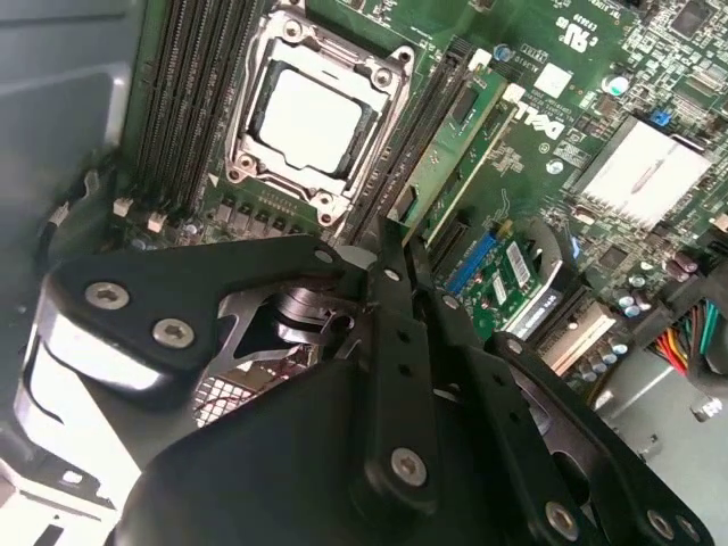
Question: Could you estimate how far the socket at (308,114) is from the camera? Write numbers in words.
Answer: Twenty-two centimetres

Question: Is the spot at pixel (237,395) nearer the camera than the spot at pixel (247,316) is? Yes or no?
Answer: No

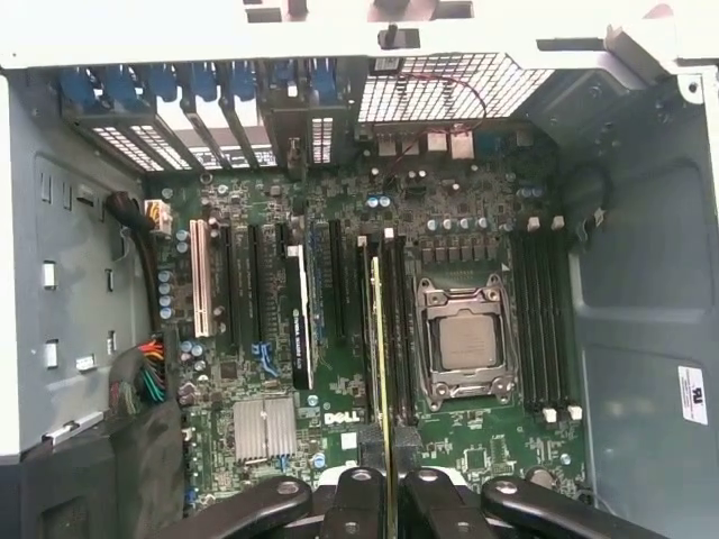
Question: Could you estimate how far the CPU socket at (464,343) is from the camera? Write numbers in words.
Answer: Thirty-four centimetres

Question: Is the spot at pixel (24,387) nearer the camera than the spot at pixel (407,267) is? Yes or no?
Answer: Yes

